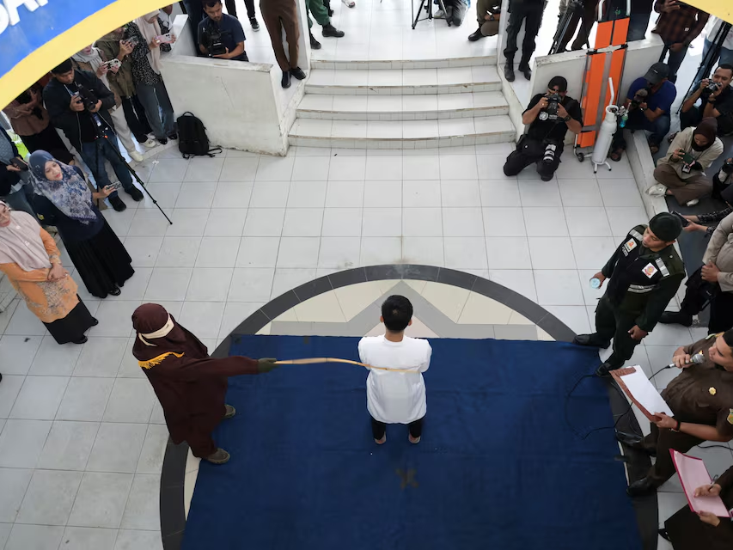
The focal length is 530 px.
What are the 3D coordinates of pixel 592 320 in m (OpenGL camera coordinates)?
(2.13, -0.43, -4.97)

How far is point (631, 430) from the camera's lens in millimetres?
4224

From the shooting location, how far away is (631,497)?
12.7ft

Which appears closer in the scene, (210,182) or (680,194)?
(680,194)

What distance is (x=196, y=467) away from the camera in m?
4.25

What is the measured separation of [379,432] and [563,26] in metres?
5.48

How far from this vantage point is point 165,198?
253 inches

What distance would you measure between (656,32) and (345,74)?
389 centimetres

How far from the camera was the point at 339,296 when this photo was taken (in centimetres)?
530

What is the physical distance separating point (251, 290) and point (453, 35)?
4.86 meters

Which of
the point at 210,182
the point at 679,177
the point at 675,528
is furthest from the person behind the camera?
the point at 210,182

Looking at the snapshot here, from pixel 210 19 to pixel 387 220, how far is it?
124 inches

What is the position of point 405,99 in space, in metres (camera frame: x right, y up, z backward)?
(0.52, 2.35, -7.12)

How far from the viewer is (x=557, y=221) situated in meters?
5.84

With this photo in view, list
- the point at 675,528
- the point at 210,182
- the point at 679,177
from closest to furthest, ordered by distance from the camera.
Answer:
the point at 675,528
the point at 679,177
the point at 210,182

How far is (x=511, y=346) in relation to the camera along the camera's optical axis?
4.80m

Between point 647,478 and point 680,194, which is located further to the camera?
point 680,194

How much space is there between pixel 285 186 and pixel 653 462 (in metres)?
4.73

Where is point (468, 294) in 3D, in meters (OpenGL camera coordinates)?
(1.01, -0.19, -5.24)

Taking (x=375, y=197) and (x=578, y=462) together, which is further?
(x=375, y=197)

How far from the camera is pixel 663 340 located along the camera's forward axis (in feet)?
15.5

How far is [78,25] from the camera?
91.5 inches

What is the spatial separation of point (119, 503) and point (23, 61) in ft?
10.9
